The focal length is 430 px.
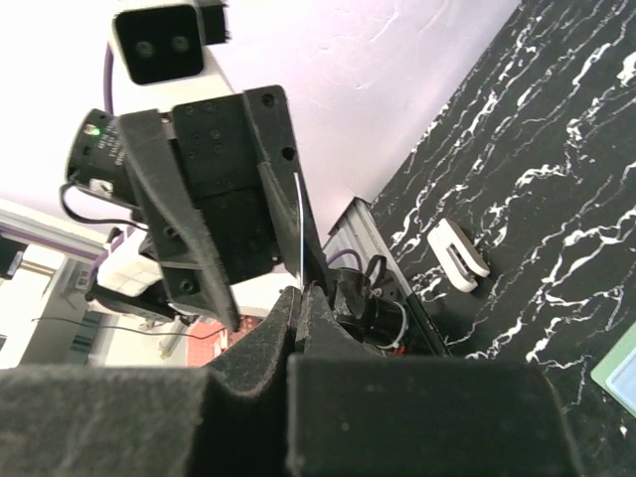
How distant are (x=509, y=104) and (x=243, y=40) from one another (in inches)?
15.33

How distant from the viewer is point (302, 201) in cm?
20.0

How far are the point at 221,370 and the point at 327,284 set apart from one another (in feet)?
0.359

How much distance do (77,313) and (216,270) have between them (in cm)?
89.9

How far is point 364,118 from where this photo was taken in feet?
2.432

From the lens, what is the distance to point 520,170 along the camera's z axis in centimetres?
51.4

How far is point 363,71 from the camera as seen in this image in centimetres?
69.5

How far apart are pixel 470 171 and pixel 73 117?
23.11 inches

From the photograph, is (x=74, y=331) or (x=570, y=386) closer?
(x=570, y=386)

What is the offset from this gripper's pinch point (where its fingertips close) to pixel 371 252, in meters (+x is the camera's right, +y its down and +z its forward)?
(0.095, 0.005, 0.574)

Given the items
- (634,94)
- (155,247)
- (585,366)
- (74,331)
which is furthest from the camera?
(74,331)

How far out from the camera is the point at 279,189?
0.207 meters

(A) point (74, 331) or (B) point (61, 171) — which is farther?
(A) point (74, 331)

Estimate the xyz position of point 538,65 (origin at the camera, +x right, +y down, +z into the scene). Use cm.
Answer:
(28.7, -22.6, 55.5)

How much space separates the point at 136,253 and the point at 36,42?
37.1 centimetres

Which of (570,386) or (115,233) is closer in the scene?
(570,386)

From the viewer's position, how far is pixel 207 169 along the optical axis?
0.756 ft

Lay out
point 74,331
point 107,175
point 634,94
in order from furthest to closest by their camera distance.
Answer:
point 74,331, point 634,94, point 107,175

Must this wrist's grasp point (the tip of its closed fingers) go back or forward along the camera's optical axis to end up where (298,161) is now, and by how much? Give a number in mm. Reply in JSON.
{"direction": "forward", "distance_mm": 69}

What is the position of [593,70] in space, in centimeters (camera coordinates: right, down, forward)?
(31.1, -19.0, 47.8)

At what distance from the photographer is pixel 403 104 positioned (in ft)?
2.431

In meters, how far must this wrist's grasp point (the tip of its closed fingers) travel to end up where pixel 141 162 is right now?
0.107

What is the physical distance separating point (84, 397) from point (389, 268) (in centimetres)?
64.7

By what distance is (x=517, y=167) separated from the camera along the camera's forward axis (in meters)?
0.520

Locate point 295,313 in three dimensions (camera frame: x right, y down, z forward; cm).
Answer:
(-0.6, 1.9, 11.2)

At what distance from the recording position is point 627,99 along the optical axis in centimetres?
43.0

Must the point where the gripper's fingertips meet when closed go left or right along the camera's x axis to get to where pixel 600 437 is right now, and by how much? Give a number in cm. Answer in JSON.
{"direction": "right", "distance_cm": 23.4}
